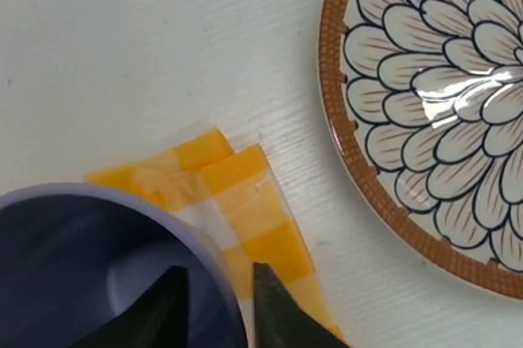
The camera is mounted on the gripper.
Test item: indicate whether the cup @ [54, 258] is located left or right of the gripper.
left
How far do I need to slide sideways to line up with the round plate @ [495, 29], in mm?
122 millimetres to the right
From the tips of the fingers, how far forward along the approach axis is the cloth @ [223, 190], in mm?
about 80 millimetres
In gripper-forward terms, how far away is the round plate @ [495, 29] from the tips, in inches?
about 5.3 inches
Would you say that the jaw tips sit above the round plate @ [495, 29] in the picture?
no
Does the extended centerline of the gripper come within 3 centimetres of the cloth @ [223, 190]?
no
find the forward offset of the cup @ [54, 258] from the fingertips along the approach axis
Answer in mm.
about 19 millimetres
